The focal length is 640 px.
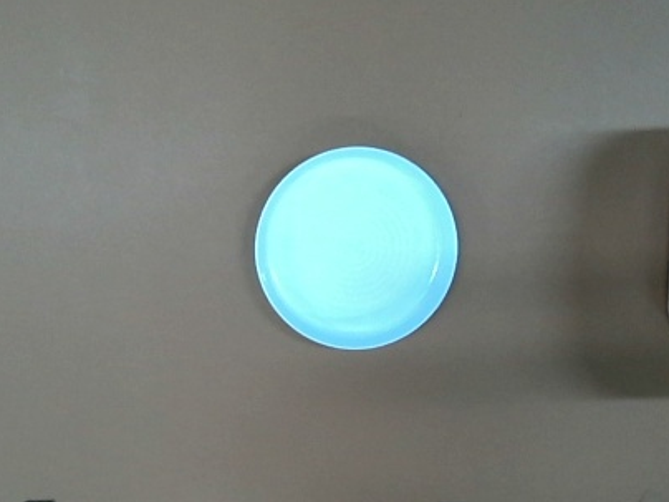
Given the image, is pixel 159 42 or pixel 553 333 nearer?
pixel 159 42

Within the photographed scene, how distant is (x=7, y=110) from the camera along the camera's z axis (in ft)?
1.895

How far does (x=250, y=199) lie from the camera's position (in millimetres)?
601

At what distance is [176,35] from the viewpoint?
58.7 centimetres

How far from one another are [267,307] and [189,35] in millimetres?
259

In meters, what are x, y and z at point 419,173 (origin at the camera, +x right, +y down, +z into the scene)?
(0.076, -0.069, 0.596)

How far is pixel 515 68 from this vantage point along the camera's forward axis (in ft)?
2.016

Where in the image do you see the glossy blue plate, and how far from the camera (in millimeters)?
(355, 251), 608 millimeters

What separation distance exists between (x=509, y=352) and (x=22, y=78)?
0.524 meters

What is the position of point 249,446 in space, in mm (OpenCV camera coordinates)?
(-84, 192, 614)

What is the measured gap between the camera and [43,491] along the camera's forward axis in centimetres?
59.8

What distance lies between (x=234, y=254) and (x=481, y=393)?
27.5 centimetres

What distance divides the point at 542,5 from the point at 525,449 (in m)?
0.419

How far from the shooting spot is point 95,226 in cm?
59.0

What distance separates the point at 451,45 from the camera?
608 millimetres

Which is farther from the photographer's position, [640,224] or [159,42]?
[640,224]

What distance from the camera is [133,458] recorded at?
60.4 centimetres
